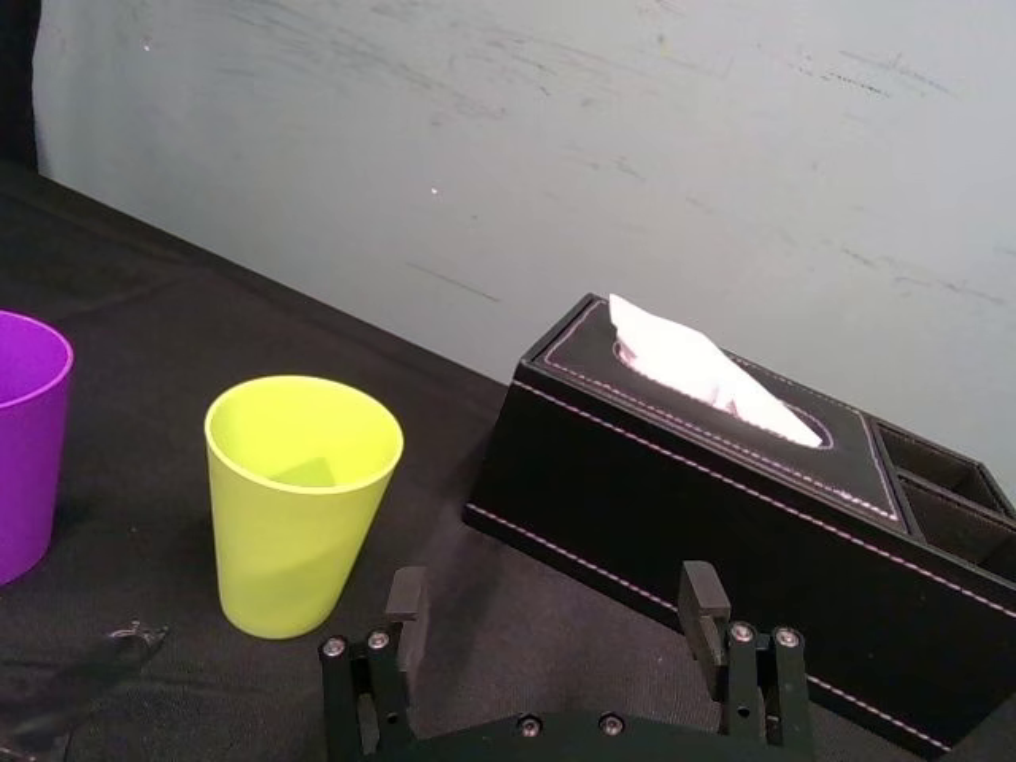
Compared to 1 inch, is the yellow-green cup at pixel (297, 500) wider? yes
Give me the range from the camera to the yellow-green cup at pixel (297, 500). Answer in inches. about 7.3 inches
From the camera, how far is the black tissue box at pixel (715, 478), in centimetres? about 25.7 centimetres
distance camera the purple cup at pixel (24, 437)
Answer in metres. about 0.187 metres
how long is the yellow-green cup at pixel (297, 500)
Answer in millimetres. about 94 millimetres
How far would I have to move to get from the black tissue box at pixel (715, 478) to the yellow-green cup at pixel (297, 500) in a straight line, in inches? about 6.4 inches
